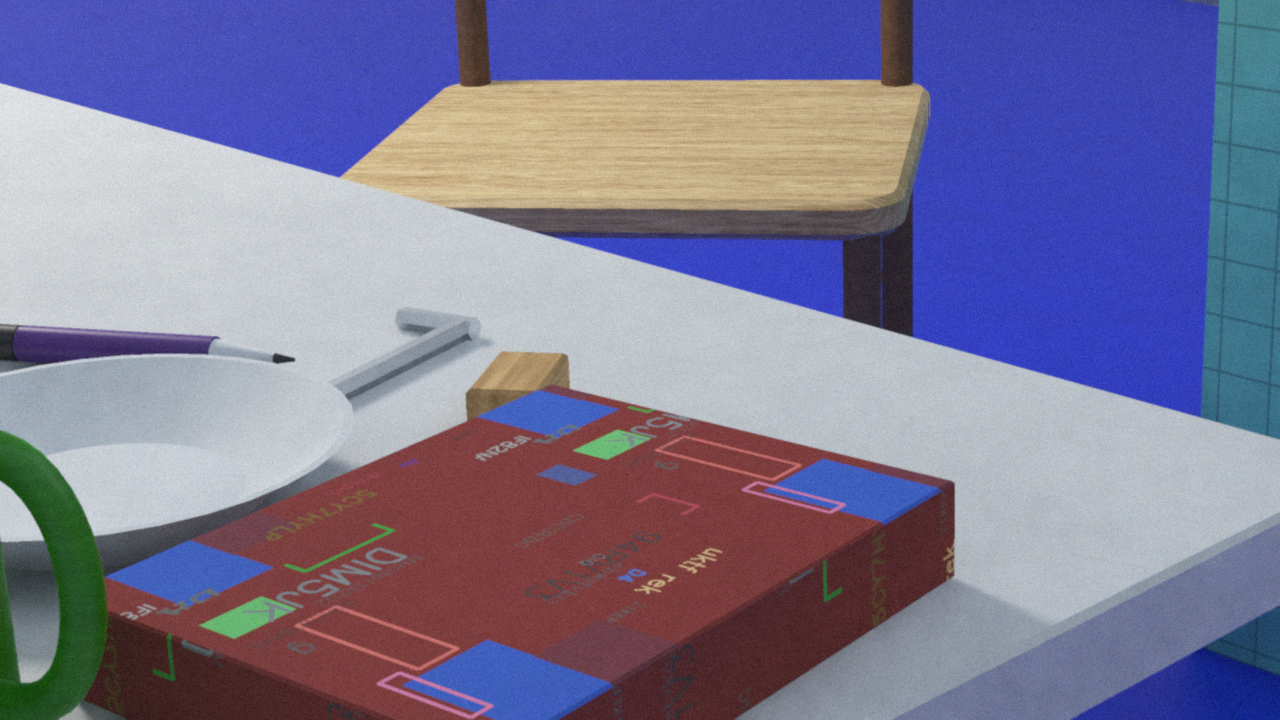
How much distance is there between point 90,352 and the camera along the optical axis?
2.612 feet

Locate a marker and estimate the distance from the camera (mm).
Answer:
(114, 344), 794 mm

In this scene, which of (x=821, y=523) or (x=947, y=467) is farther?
(x=947, y=467)

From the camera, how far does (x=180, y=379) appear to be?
0.734 meters

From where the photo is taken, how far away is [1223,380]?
1.867 m

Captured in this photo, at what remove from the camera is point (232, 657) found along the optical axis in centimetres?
51.5

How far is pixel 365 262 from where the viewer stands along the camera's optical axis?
36.03 inches

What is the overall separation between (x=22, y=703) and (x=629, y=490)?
0.563ft

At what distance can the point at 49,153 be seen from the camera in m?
1.118

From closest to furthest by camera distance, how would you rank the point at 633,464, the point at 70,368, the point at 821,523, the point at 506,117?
1. the point at 821,523
2. the point at 633,464
3. the point at 70,368
4. the point at 506,117

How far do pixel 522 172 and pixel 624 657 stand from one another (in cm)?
126.0

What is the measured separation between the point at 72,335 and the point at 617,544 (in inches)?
12.08

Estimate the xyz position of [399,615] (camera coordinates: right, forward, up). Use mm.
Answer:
(-56, 533, -60)

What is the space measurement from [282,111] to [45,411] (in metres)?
3.467

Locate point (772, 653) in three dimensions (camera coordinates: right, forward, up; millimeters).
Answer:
(32, 544, -70)

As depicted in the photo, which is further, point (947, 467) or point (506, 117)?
point (506, 117)

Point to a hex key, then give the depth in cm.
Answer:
[412, 352], 78.6 cm

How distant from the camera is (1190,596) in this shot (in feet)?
2.022

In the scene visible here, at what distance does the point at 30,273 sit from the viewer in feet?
3.014
